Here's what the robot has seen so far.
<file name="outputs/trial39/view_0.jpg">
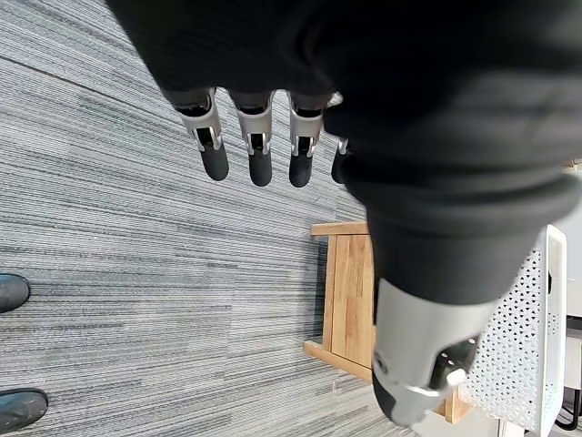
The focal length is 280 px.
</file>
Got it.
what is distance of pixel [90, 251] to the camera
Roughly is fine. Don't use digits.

fifty-five centimetres

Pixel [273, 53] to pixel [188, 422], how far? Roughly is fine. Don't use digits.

eighty centimetres

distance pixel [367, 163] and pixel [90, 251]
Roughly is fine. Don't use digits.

sixty-four centimetres

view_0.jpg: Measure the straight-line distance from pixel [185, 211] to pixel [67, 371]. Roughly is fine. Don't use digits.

thirty-eight centimetres

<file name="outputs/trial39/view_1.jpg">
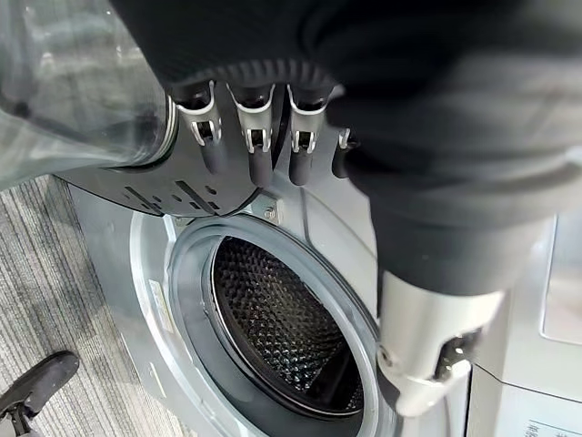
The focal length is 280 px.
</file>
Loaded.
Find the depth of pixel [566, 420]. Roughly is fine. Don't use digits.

nineteen centimetres

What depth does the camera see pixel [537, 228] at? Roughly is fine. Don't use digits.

six centimetres

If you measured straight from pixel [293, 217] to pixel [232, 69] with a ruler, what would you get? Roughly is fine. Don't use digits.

nineteen centimetres

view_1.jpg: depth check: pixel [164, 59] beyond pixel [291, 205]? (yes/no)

no

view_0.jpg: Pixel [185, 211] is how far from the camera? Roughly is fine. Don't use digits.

sixty-six centimetres

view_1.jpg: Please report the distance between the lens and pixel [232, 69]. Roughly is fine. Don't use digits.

seven centimetres

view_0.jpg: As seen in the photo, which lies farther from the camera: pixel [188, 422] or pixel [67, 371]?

pixel [188, 422]

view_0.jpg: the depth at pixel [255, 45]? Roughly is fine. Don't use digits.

six centimetres

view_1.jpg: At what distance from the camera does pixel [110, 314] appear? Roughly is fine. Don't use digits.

sixty-two centimetres

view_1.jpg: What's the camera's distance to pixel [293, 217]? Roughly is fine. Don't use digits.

twenty-seven centimetres

